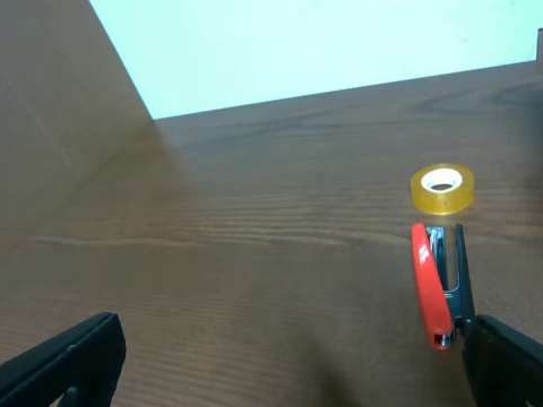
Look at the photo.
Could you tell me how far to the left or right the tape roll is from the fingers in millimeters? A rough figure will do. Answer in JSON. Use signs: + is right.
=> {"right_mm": 142}
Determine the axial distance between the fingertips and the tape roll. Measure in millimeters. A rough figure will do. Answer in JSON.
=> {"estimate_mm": 246}
